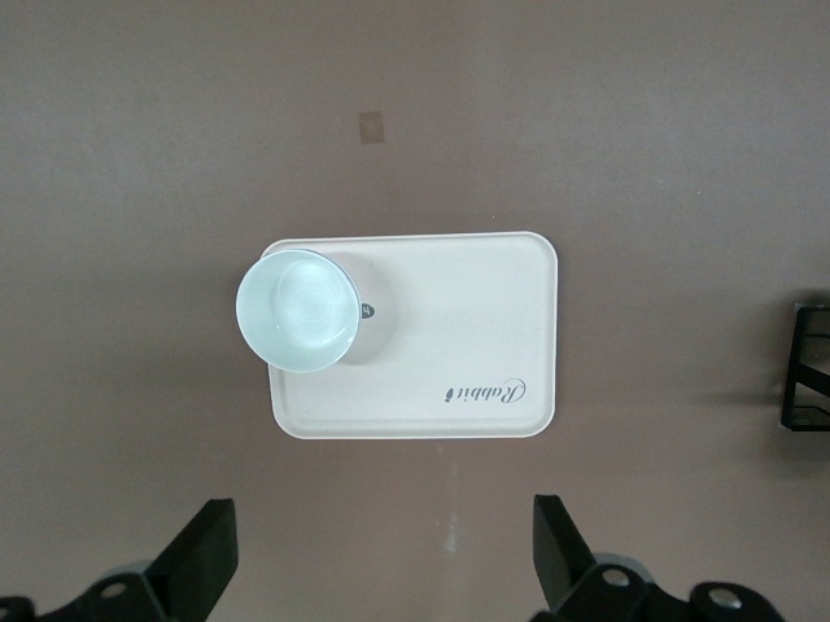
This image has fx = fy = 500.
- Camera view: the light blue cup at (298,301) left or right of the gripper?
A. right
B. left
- B
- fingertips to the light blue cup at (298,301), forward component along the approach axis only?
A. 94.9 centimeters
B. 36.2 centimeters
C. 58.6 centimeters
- B
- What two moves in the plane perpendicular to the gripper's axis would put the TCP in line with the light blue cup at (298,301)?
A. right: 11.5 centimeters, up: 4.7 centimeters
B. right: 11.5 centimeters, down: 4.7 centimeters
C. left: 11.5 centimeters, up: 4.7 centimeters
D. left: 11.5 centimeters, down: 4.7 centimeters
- C
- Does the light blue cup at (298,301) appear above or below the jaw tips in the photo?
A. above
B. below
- A
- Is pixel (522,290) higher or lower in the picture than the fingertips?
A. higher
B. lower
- A
